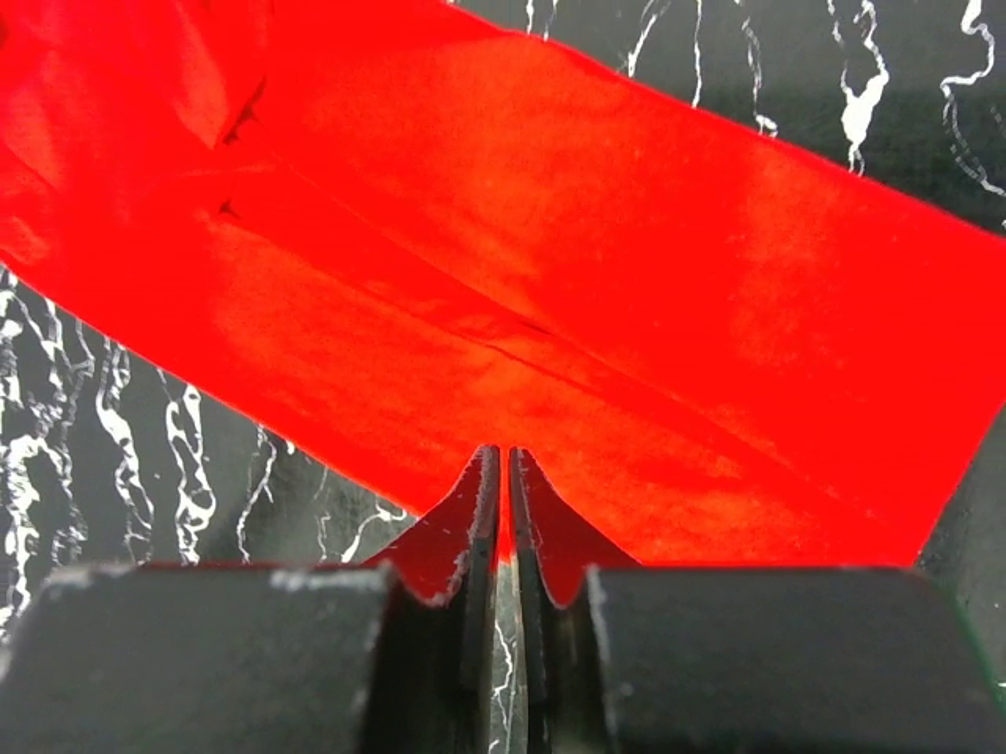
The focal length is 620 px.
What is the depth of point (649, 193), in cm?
27.8
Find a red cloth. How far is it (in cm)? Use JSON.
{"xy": [396, 223], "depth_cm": 31.0}
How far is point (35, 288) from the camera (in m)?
0.38
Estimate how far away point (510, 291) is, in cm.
29.7
